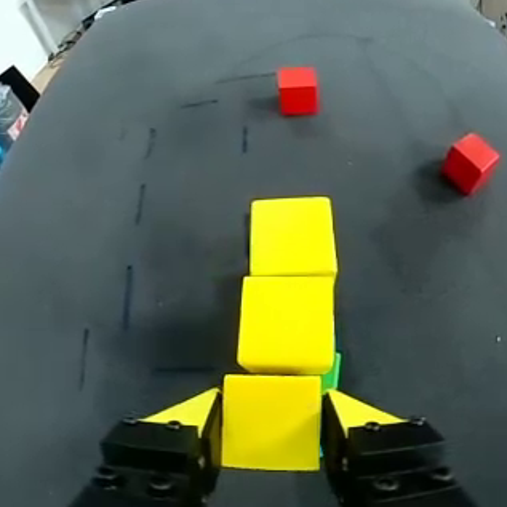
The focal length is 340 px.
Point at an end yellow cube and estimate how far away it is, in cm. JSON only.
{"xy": [285, 331], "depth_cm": 10.4}
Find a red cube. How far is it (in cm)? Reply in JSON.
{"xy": [296, 82], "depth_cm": 24.3}
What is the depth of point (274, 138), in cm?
25.8
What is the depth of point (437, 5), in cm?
36.8
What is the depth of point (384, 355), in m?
0.185
